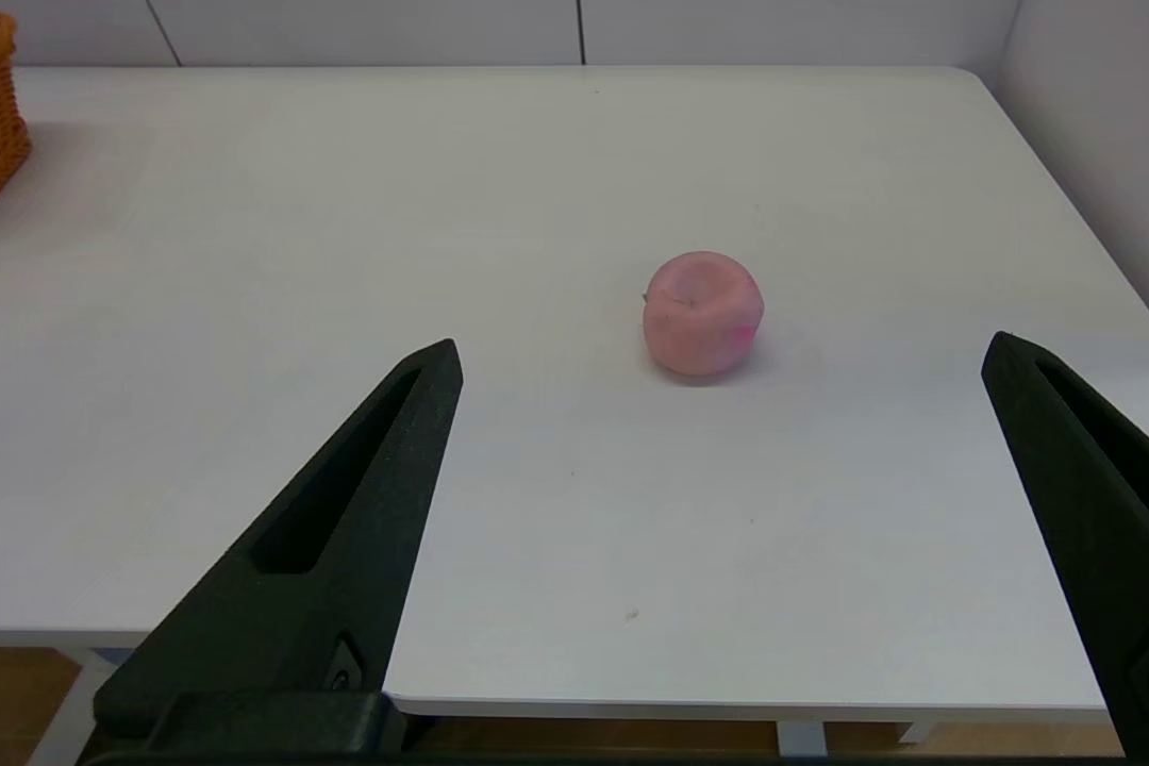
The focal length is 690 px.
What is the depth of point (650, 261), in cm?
41.9
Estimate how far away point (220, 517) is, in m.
0.288
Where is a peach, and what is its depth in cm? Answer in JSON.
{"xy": [705, 304], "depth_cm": 31.7}
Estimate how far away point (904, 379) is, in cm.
34.3
